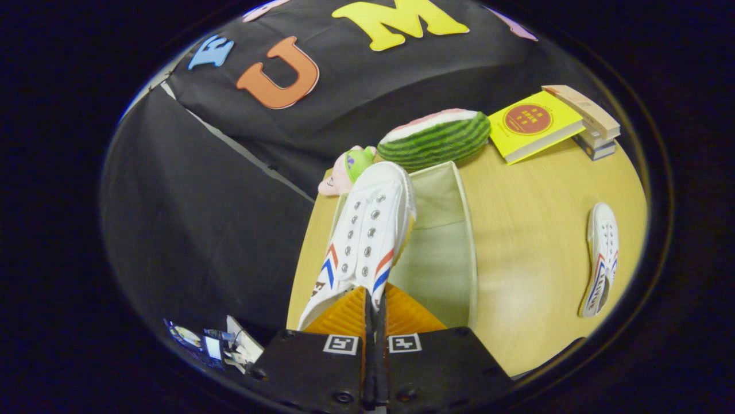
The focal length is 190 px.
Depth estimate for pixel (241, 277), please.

Pixel (241, 277) sits about 66.2 cm away.

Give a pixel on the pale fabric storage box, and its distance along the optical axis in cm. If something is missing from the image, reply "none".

(445, 253), 32.4 cm

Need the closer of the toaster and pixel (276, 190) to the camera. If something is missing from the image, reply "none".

none

